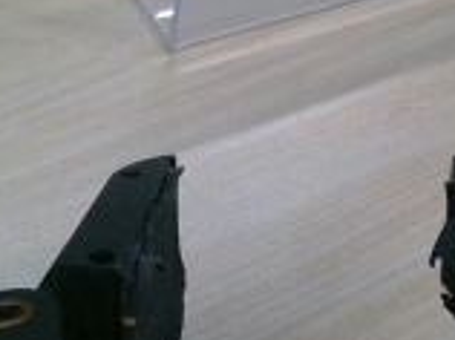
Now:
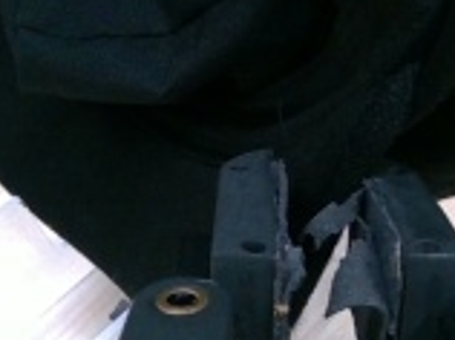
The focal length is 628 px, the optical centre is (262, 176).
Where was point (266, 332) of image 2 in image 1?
on the gripper
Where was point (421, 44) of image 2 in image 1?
moved
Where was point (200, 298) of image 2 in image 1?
on the gripper
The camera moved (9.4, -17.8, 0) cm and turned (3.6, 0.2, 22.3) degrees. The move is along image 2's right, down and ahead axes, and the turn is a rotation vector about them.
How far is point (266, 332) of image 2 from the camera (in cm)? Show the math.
In image 1: it moves with the camera, so can't triangulate
Estimated depth ≈ 8.0 cm
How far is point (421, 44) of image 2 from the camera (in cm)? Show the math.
In image 1: it moved, so can't triangulate
Estimated depth ≈ 8.2 cm
